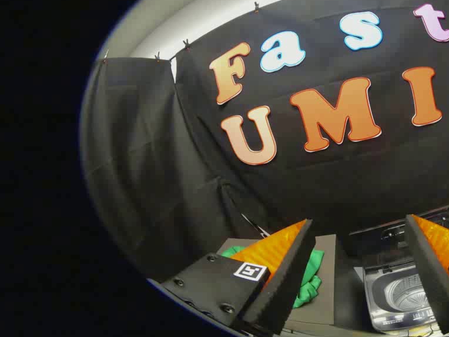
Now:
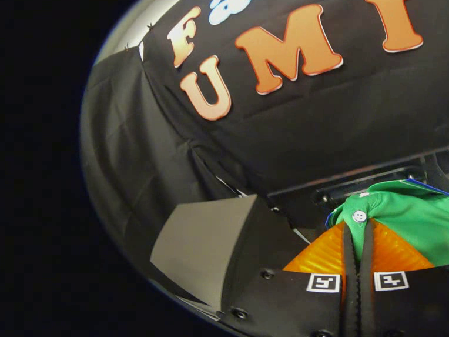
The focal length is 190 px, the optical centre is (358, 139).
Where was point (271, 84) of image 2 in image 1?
[318, 145]
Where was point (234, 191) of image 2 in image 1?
[257, 228]
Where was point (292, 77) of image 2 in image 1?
[339, 141]
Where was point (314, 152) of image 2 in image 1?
[345, 203]
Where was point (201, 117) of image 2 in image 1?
[237, 159]
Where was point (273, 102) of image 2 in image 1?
[317, 159]
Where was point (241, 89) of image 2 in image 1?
[287, 142]
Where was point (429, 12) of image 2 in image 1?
out of view
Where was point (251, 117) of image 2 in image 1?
[293, 169]
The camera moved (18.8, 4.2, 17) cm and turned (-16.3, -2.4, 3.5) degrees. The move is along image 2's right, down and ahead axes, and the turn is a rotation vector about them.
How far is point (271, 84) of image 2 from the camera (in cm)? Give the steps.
Same point in image 1: (318, 145)
Lens distortion: too large to triangulate
Depth ~ 67.2 cm
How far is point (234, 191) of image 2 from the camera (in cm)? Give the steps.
Same point in image 1: (257, 228)
Lens distortion: too large to triangulate
Depth ~ 86.4 cm
